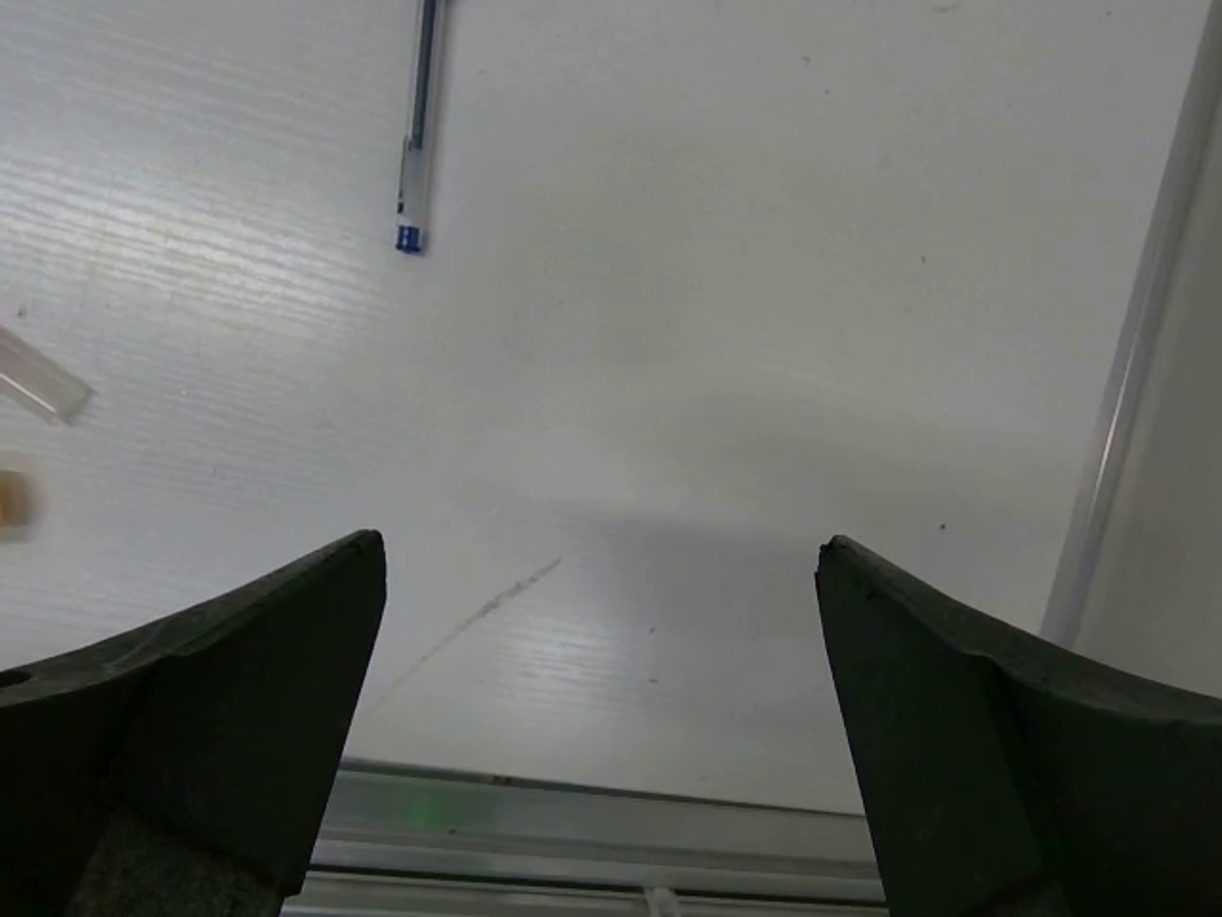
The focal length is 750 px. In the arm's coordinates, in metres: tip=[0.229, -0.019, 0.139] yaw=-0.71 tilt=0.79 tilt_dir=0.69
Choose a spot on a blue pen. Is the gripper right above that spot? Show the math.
Blue pen: at (417, 134)
Going straight down, the gripper lands at: (556, 471)
Error right in the image: about -0.046 m
Error up in the image: about 0.115 m
Image right, in the arm's axes = (cos(yaw), sin(yaw)) = (cos(-0.71), sin(-0.71)) = (0.758, -0.652)
Image up, in the arm's axes = (-sin(yaw), cos(yaw)) = (0.652, 0.758)
Move = error right * image right + error up * image up = -0.046 * (0.758, -0.652) + 0.115 * (0.652, 0.758) = (0.040, 0.117) m
Goal = tip + move = (0.229, -0.019) + (0.040, 0.117) = (0.269, 0.098) m
Distance to move = sqrt(0.040^2 + 0.117^2) = 0.124 m
Lined up (within 0.02 m)? 0.124 >= 0.02, so no
